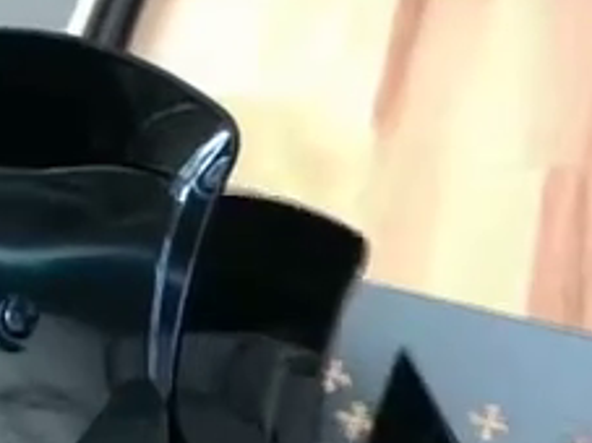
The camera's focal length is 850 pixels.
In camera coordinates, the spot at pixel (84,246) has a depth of 13.5 centimeters.
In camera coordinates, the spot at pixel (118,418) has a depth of 9.1 centimeters.
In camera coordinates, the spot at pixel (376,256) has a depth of 37.7 centimeters.
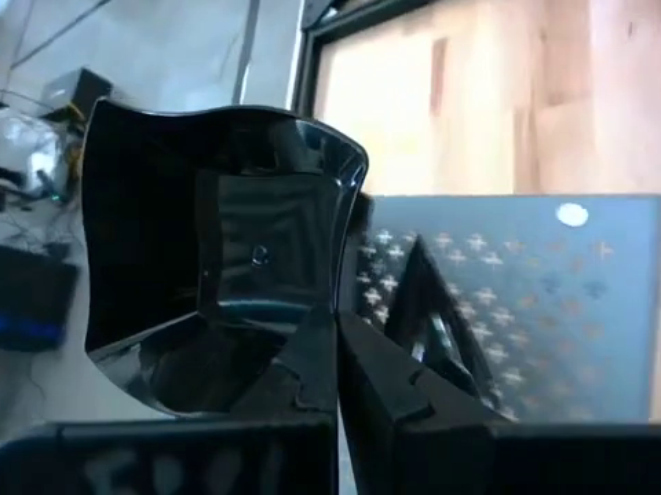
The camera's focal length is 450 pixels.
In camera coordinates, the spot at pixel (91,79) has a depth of 254.7 centimeters.
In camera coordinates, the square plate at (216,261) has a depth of 16.4 centimeters.
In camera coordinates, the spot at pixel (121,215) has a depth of 15.1 centimeters.
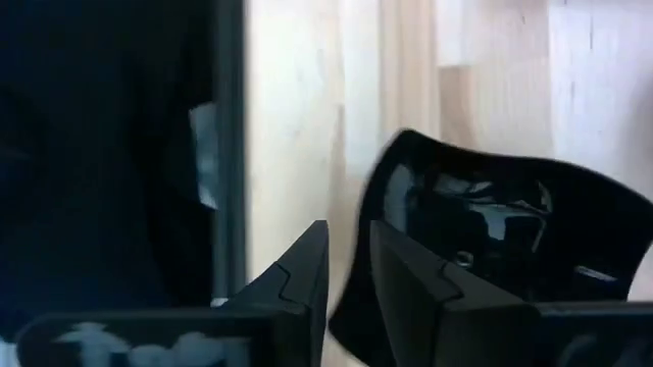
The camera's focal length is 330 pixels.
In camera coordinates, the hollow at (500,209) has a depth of 12.6 centimeters.
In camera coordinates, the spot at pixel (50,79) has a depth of 19.7 centimeters.
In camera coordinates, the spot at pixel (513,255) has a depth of 12.4 centimeters.
